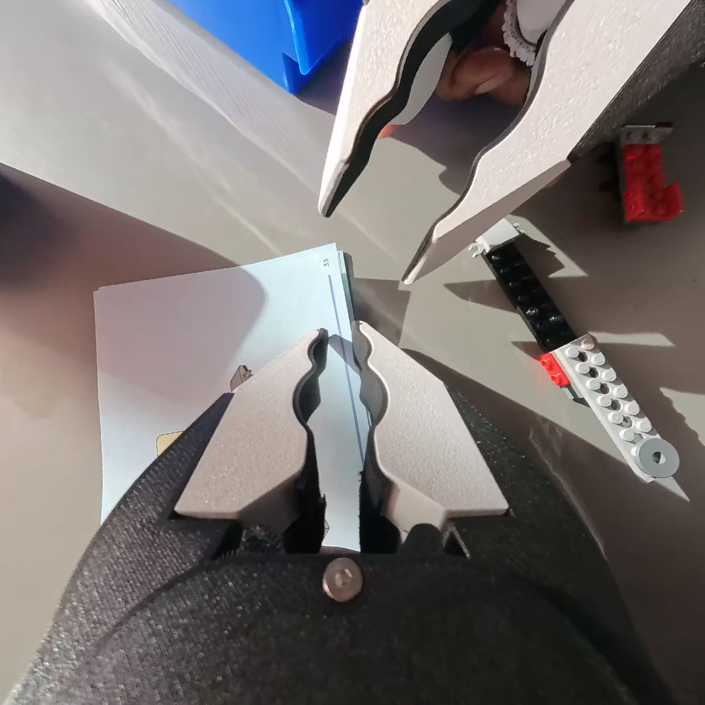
From the viewpoint of this photo, the spot at pixel x=701, y=318 is 16.6 centimeters away.
distance from the instruction booklet seen at x=191, y=333 to the table seen at x=84, y=167 is roughly 11.3 centimeters
From the spot at pixel x=701, y=318 to the spot at pixel x=448, y=425 it is 17.2 centimeters.
Measured point to point, the spot at pixel x=306, y=222 and the spot at pixel x=187, y=450 are 13.4 centimeters apart.
From the lens, the table seen at x=84, y=167 is about 17.3 centimeters away.
